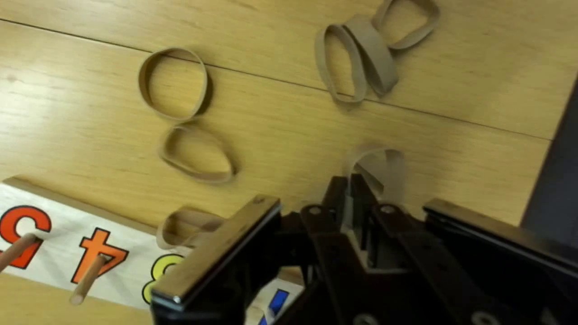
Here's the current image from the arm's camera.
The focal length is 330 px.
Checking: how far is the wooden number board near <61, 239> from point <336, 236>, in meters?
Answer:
0.18 meters
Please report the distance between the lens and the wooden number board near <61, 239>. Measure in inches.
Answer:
8 inches
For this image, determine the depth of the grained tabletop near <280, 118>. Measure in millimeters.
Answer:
223 millimeters
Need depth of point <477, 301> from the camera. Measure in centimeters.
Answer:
7 centimeters
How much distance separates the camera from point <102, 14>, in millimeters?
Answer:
185 millimeters
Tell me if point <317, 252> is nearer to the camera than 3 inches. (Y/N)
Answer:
N
